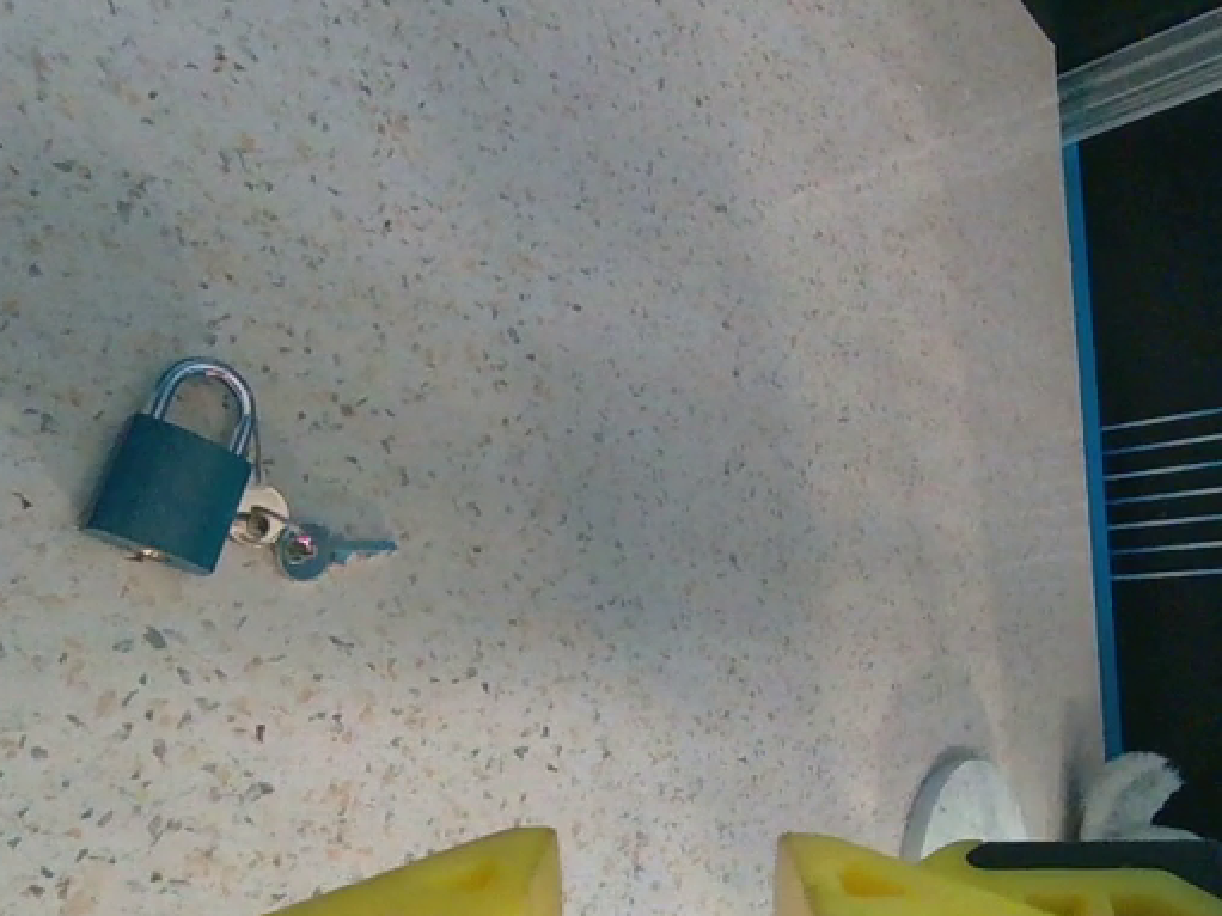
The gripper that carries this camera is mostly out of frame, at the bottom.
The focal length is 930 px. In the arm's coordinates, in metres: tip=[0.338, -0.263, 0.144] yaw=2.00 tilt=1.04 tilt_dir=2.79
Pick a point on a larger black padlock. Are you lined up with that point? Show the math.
Larger black padlock: at (170, 491)
Where the gripper would land if it went straight down: (143, 799)
Error right in the picture ≈ -0.005 m (measured in the arm's xy plane; from this camera angle, the point appears right of the landing spot)
Error up in the picture ≈ 0.058 m
Picture right, in the arm's axes = (cos(yaw), sin(yaw)) = (cos(2.00), sin(2.00)) = (-0.416, 0.909)
Picture up, in the arm's axes = (-sin(yaw), cos(yaw)) = (-0.909, -0.416)
Move = error right × picture right + error up × picture up = -0.005 × (-0.416, 0.909) + 0.058 × (-0.909, -0.416) = (-0.051, -0.029) m
Goal = tip + move = (0.338, -0.263) + (-0.051, -0.029) = (0.287, -0.292) m
Distance to move = √((-0.051)² + (-0.029)²) = 0.059 m
Lined up (within 0.02 m)? 0.059 ≥ 0.02, so no
